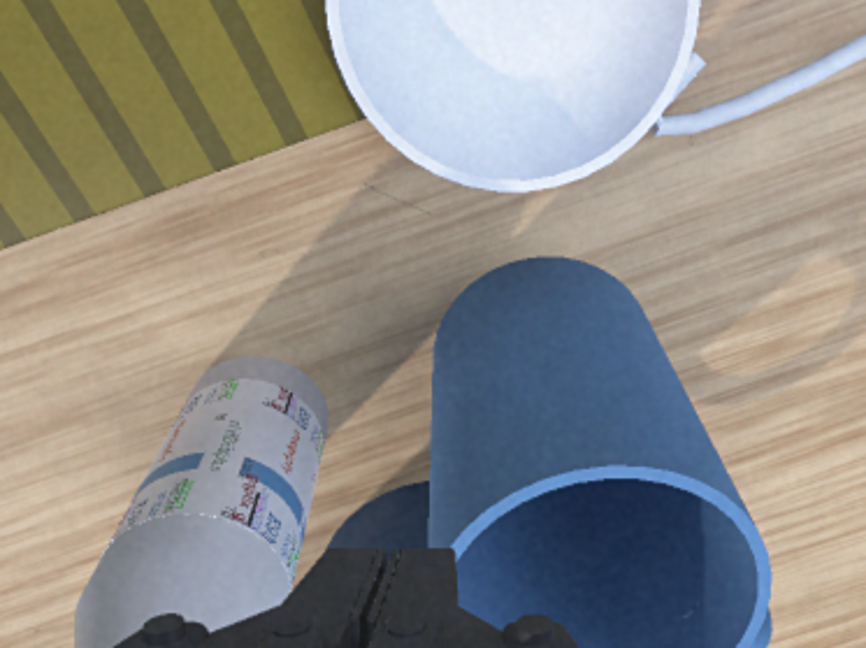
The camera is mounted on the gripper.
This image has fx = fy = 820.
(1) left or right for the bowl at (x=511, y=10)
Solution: Right.
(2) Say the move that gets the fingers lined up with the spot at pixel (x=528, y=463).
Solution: Right: 0.02 m, up: 0.00 m.
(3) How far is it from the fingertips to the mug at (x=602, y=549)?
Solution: 0.13 m.
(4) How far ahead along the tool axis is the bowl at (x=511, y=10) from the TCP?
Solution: 0.12 m.
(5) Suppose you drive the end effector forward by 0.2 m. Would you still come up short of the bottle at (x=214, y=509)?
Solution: No.
